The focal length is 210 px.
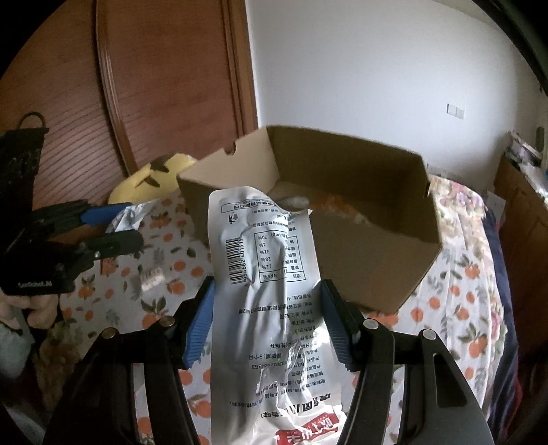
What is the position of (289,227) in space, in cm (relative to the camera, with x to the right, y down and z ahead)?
(1.2, 0.0, 11.8)

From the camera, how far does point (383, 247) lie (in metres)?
0.158

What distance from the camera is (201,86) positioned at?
0.821 metres

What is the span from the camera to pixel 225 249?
0.372ft

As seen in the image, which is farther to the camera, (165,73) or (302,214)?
(165,73)

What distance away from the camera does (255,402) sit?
73 mm

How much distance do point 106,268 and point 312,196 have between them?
421 millimetres

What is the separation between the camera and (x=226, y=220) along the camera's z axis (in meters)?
0.121

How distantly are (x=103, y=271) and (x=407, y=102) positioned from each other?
6.828ft

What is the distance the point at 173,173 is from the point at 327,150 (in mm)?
493

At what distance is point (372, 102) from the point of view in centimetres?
143.4

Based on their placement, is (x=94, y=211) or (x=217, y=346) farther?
(x=94, y=211)

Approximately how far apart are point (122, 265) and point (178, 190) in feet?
0.782

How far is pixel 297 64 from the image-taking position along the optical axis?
153.6 cm

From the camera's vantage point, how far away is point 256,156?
38.4 cm

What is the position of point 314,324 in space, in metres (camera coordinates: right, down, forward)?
(0.023, 0.049, 0.095)
